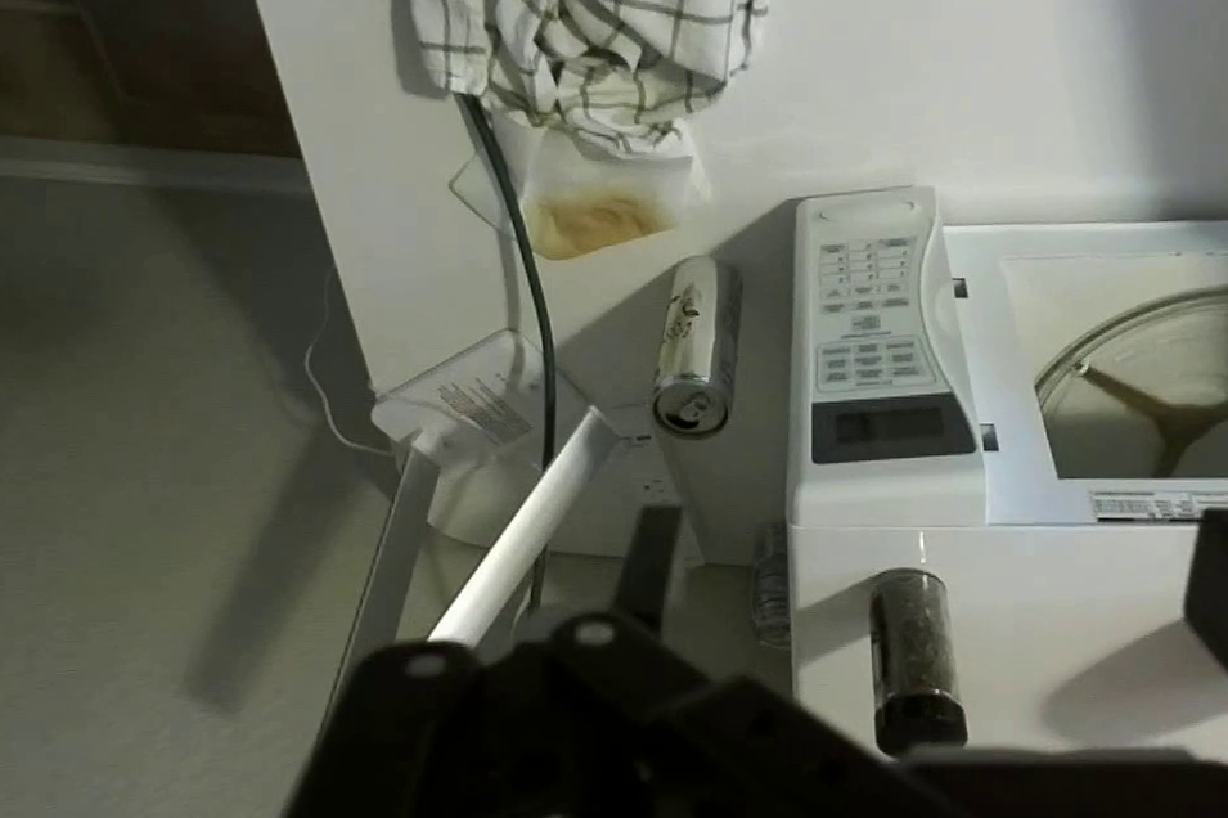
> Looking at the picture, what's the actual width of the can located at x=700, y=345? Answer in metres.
0.05
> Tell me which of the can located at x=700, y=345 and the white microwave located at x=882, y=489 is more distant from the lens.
can
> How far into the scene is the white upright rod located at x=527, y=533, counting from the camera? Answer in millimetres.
660
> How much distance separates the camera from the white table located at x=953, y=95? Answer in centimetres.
64
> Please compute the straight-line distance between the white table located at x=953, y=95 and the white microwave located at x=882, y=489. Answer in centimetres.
32
